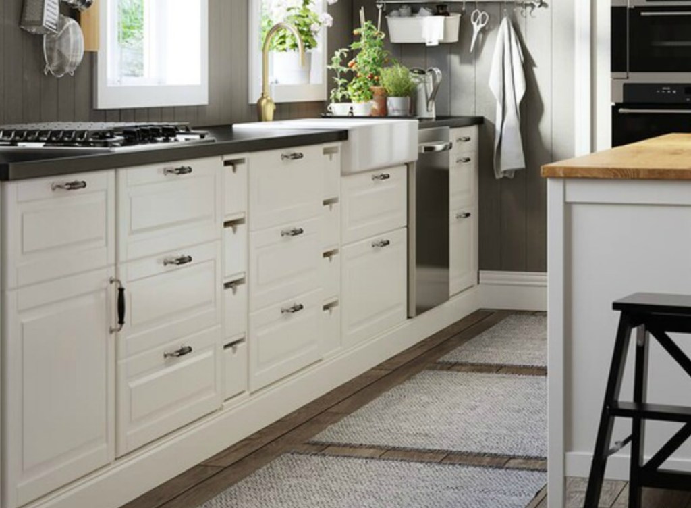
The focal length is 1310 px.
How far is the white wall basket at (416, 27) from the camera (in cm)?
657.4
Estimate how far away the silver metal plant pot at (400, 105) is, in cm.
609.4
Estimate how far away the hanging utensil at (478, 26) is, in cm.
655.1
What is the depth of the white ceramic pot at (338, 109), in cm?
603.5
